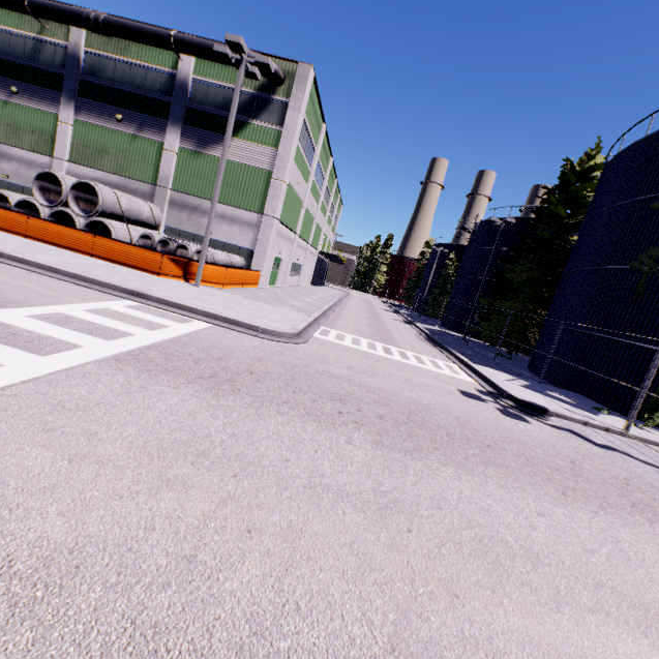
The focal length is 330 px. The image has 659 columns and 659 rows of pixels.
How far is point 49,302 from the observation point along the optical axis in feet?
26.3

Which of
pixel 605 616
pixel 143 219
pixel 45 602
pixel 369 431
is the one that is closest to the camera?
pixel 45 602

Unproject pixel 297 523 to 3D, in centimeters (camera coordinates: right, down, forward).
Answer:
(-32, 194, 331)

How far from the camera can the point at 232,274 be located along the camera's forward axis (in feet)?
61.4

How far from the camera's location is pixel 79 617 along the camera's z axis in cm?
208

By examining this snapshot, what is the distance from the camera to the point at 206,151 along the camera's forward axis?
23269 mm

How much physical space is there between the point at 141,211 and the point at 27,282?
1383cm

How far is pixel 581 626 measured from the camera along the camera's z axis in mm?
3039

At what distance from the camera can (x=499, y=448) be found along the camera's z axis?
674 cm

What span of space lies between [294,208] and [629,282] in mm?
22835

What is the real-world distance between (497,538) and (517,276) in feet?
83.1

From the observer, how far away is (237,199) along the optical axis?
77.2 feet

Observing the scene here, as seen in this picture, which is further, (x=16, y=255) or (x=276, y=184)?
(x=276, y=184)

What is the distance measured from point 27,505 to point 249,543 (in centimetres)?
184

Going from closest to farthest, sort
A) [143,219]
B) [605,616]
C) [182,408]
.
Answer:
1. [605,616]
2. [182,408]
3. [143,219]

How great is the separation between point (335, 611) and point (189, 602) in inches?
42.6

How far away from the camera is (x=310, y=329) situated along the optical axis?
13.7 m

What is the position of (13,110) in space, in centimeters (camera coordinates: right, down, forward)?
(-2295, -1594, 2406)

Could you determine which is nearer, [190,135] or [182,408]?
[182,408]

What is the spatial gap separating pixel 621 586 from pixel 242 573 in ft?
13.8

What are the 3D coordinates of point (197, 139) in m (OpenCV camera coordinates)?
(-9.30, -13.35, 23.21)

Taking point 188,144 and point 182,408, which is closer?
point 182,408

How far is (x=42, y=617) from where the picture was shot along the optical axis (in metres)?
2.03
